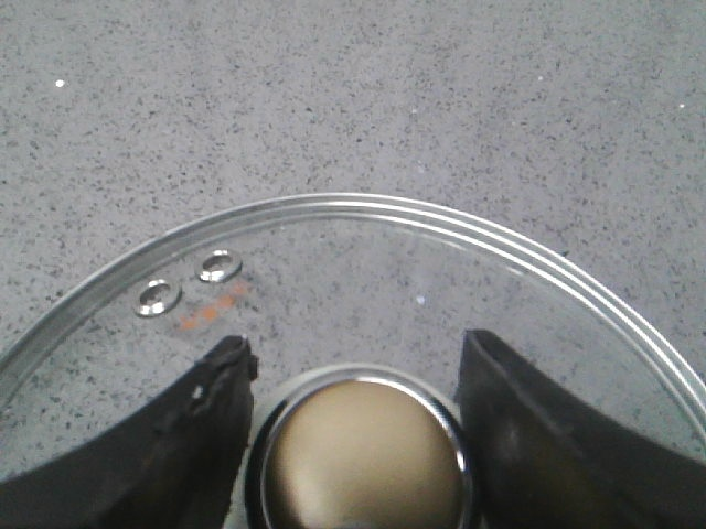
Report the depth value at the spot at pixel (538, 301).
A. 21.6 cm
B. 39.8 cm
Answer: A
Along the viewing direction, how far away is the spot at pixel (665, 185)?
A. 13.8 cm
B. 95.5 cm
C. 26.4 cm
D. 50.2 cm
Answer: C
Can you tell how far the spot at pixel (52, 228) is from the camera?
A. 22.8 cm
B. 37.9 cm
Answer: A
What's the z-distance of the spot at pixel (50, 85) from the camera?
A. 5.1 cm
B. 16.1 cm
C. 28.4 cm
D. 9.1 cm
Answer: C
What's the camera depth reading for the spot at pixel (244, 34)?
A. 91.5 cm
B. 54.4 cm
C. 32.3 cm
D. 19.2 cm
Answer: C
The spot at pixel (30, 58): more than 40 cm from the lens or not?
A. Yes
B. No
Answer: B
